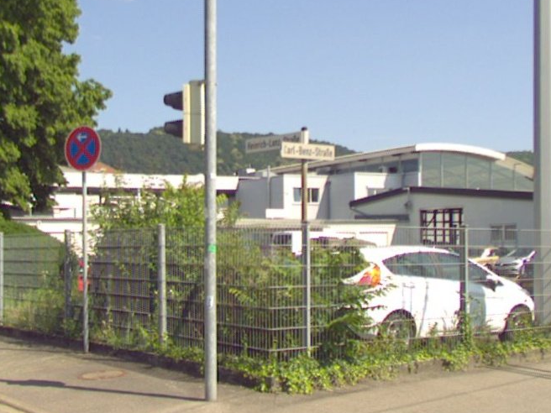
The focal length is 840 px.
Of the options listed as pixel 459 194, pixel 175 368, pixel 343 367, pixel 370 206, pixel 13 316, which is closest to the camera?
pixel 343 367

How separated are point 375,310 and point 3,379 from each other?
433 cm

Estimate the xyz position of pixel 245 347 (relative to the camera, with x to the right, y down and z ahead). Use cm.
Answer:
(-36, 159, 979)

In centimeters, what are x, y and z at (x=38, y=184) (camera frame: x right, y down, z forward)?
(-735, -70, 2530)

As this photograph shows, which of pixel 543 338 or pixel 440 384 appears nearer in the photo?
pixel 440 384

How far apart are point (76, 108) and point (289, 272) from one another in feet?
50.6

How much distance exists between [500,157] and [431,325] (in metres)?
74.7

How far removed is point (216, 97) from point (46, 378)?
394 centimetres

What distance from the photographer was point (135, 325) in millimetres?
11068

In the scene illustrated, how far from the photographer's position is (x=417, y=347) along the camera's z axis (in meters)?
9.90

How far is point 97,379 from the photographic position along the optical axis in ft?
30.1

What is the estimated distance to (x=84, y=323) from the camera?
11.6m

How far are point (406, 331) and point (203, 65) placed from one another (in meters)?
4.09

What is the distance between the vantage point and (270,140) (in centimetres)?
931

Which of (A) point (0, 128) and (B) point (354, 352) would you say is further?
(A) point (0, 128)

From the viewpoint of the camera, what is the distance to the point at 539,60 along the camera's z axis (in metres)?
11.8

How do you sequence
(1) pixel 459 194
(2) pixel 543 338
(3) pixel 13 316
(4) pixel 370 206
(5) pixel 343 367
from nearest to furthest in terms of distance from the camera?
1. (5) pixel 343 367
2. (2) pixel 543 338
3. (3) pixel 13 316
4. (1) pixel 459 194
5. (4) pixel 370 206

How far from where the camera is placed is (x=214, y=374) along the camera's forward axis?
873 centimetres

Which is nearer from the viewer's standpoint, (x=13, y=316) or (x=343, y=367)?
(x=343, y=367)

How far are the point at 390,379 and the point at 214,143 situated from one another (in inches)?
125

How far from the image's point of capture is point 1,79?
20.8 metres

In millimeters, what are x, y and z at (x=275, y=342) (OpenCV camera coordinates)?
(-24, 1526, 9745)

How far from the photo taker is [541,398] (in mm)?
8482
